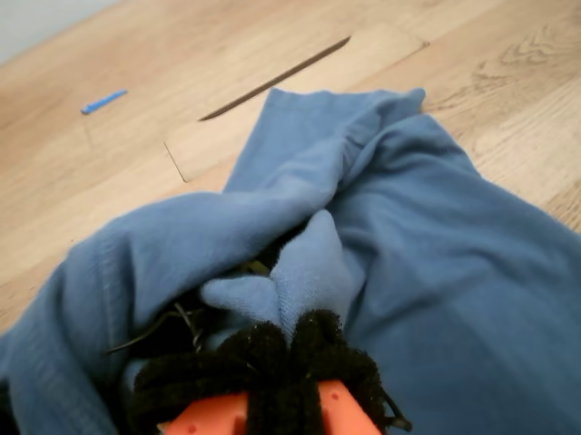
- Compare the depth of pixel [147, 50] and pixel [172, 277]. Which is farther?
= pixel [147, 50]
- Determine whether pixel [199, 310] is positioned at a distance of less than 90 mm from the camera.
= no
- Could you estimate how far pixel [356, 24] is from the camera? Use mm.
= 442
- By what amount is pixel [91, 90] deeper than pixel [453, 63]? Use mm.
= 175
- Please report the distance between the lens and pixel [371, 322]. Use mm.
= 206
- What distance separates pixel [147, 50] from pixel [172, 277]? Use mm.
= 541
